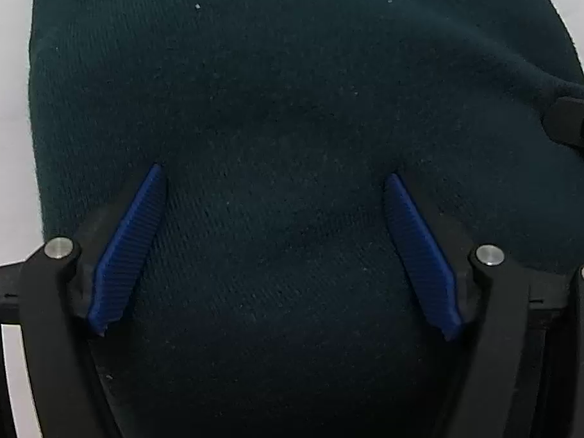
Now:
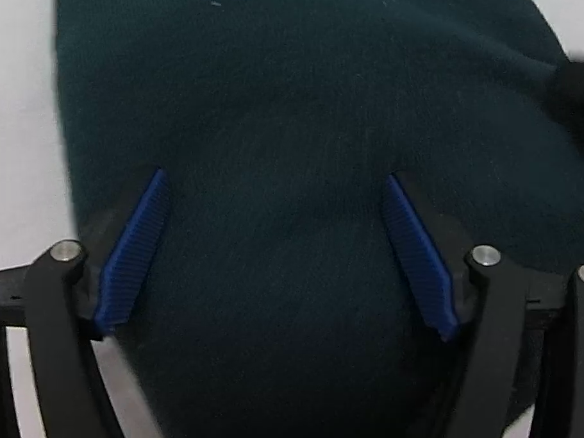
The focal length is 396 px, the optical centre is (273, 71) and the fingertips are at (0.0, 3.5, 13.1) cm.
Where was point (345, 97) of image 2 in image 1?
[344, 100]
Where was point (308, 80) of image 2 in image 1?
[302, 82]
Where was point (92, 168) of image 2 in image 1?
[80, 171]
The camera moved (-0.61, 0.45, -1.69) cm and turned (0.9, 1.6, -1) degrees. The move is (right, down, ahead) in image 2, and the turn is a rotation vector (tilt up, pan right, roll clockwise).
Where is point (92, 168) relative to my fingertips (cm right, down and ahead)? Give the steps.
In image 1: (80, 171)
Lens distortion: too large to triangulate
Estimated depth: about 14.3 cm
Right of the camera: about -7.2 cm
Down from the camera: about 3.9 cm
From the fingertips = (right, down, depth) - fingertips = (-7.2, 3.9, 14.3) - (0.0, 3.5, 13.1) = (-7.2, 0.4, 1.2) cm
Between the fingers? no
